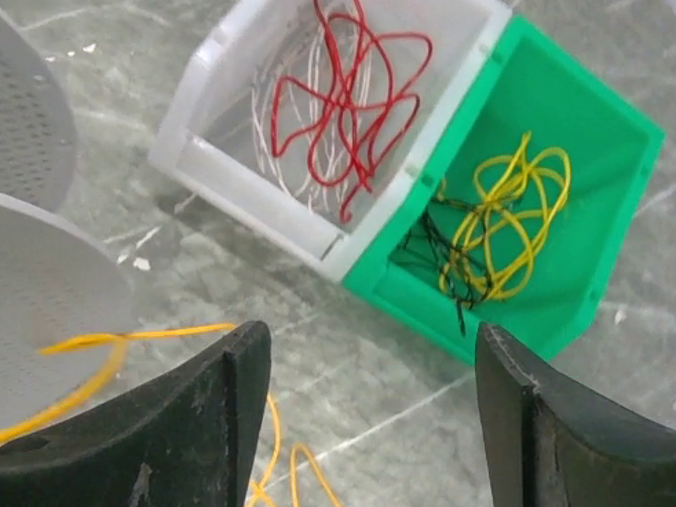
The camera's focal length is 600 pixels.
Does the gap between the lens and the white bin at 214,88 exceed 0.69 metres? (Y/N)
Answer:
N
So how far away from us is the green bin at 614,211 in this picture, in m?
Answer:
approx. 0.338 metres
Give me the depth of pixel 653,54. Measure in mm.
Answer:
approx. 468 millimetres
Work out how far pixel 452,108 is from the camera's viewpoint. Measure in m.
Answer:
approx. 0.317 metres
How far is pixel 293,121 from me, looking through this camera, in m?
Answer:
approx. 0.363 metres
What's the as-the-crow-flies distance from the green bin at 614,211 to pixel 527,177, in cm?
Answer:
approx. 7.2 centimetres
